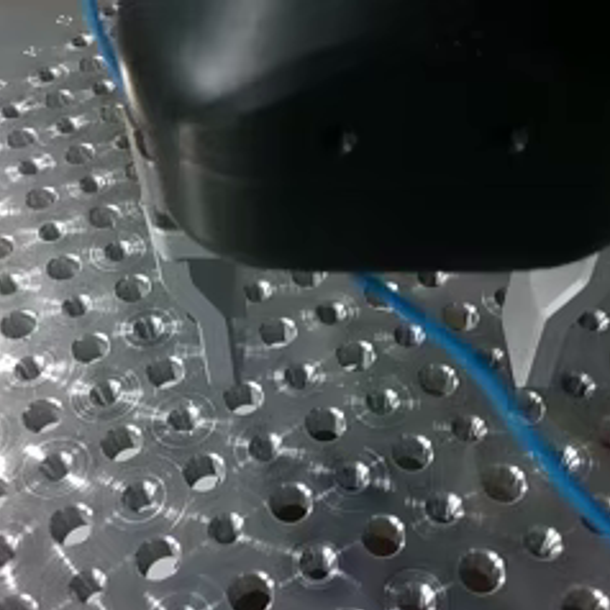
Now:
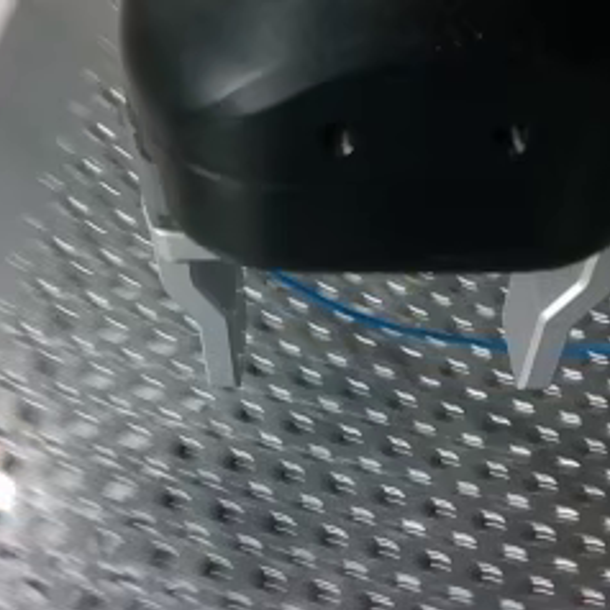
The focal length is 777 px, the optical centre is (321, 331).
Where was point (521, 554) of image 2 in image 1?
out of view
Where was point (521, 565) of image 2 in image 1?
out of view
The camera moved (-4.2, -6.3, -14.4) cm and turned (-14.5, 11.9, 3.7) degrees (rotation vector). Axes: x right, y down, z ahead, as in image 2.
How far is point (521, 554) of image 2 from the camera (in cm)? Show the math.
Same point in image 1: out of view, so can't triangulate
Depth ≈ 30.4 cm
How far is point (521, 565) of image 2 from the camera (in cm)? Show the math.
Same point in image 1: out of view, so can't triangulate
Depth ≈ 30.3 cm
